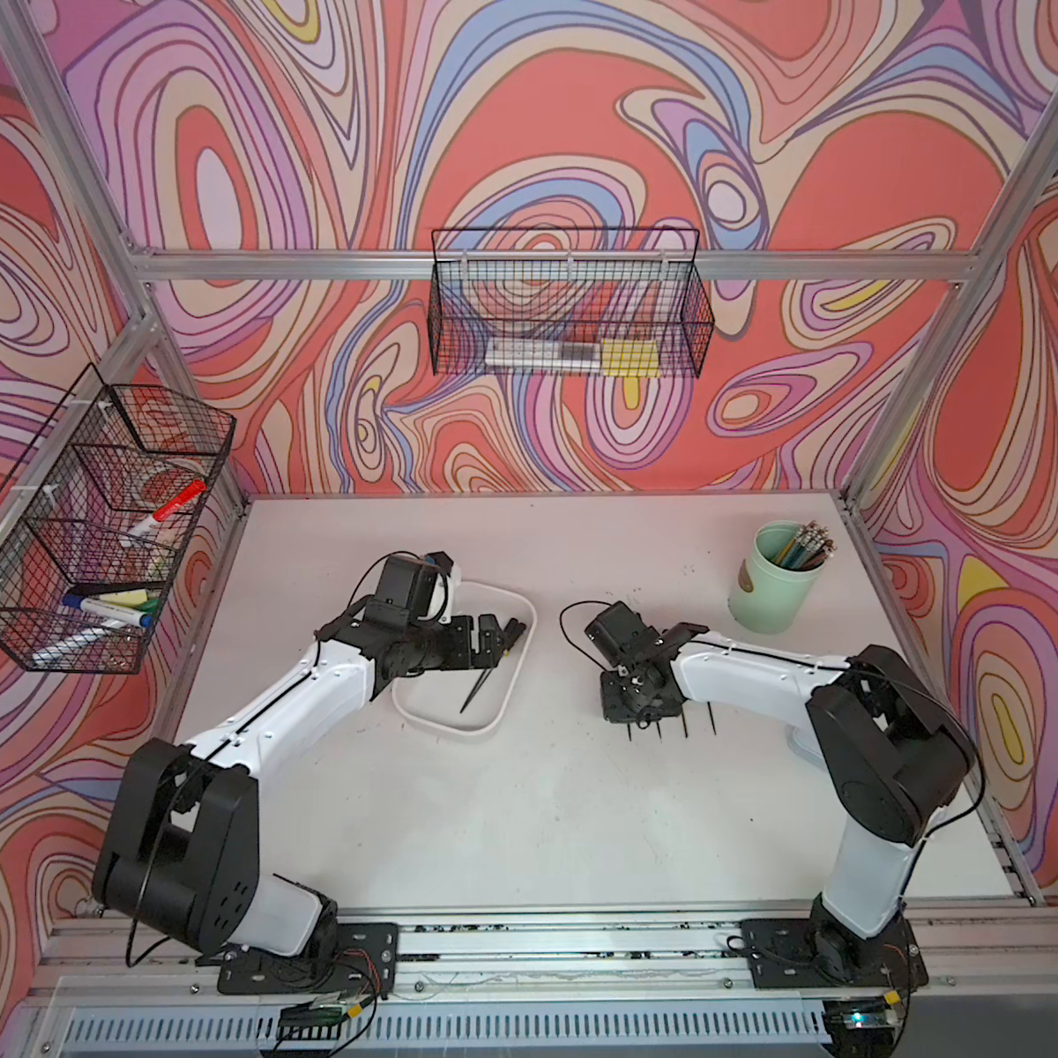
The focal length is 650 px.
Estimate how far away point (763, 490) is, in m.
1.27
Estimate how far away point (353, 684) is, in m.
0.59
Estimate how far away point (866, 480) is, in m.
1.22
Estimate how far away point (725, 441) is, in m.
1.18
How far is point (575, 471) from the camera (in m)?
1.24
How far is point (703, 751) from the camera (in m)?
0.93
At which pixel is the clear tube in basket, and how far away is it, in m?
(571, 355), 0.834 m
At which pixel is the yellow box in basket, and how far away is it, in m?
(616, 350), 0.926 m
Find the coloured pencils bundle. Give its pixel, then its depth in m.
(808, 546), 0.916 m
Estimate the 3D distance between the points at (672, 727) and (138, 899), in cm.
69.4
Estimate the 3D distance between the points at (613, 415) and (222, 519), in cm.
75.8
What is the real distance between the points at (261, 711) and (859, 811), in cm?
48.1
